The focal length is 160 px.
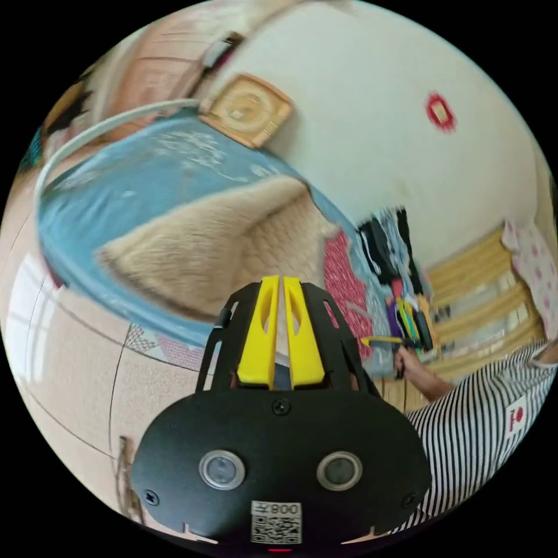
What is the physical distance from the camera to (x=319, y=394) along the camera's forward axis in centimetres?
5.0

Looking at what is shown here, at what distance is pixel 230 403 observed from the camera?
4.7 cm

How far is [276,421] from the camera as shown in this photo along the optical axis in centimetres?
4.3

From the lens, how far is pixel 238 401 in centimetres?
4.8

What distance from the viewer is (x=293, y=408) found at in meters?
0.047

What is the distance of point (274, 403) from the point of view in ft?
0.160

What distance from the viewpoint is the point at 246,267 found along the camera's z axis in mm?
426
